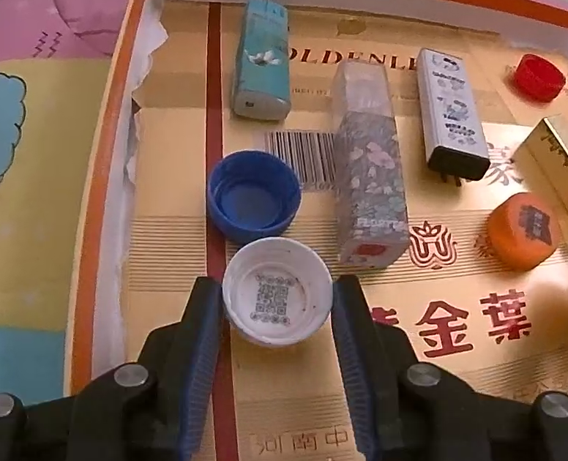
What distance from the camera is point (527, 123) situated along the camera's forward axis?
205 millimetres

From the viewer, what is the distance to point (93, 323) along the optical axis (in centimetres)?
11.2

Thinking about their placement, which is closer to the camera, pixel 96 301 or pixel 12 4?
pixel 96 301

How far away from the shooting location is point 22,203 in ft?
0.479

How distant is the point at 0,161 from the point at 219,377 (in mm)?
119

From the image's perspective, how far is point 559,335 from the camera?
15.0 cm

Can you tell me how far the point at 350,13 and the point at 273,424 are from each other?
0.693 ft

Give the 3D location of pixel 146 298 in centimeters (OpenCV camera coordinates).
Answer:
(-4.3, 2.2, 13.7)

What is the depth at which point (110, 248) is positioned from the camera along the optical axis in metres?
0.134

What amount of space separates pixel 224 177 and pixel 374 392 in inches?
3.65

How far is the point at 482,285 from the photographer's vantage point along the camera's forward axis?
6.17 inches

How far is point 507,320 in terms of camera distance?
0.151 metres

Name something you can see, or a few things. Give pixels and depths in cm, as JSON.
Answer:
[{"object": "floral box", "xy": [368, 167], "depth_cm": 14.7}, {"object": "white cap", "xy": [277, 299], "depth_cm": 13.0}, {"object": "shallow orange-rimmed tray", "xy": [97, 175], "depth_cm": 12.5}, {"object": "cartoon-printed quilt", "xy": [6, 116], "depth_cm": 16.4}, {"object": "blue cap", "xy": [253, 191], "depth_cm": 15.2}]

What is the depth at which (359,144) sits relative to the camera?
0.151 m

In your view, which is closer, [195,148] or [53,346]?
[53,346]

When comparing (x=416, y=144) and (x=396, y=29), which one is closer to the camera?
(x=416, y=144)

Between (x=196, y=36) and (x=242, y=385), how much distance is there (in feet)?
0.526

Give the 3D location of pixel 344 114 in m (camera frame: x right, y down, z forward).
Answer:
(0.023, -0.043, 0.162)
